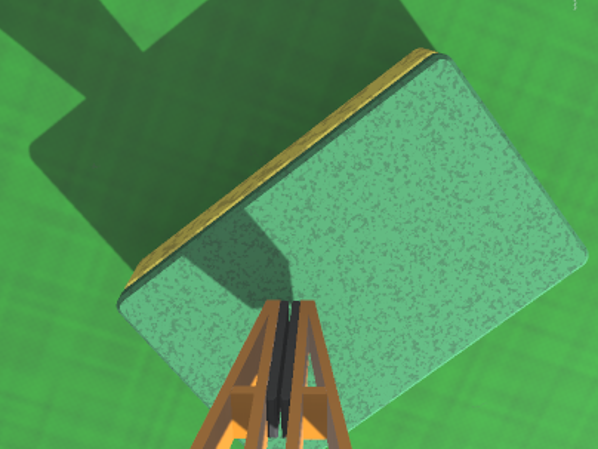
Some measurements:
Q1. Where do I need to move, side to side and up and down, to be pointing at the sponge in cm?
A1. Right 1.5 cm and up 1.4 cm

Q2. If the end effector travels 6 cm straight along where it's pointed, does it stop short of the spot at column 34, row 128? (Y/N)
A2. N

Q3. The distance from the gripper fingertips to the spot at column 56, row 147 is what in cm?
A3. Approximately 7.1 cm

